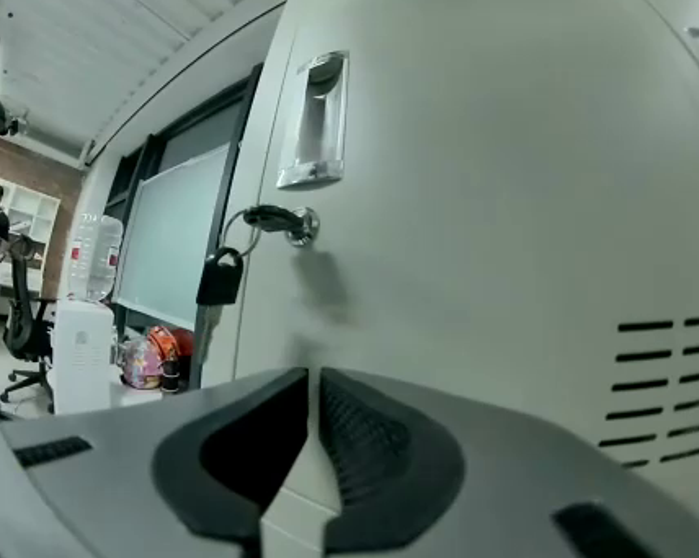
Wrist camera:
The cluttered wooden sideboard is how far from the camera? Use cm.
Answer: Not in the image.
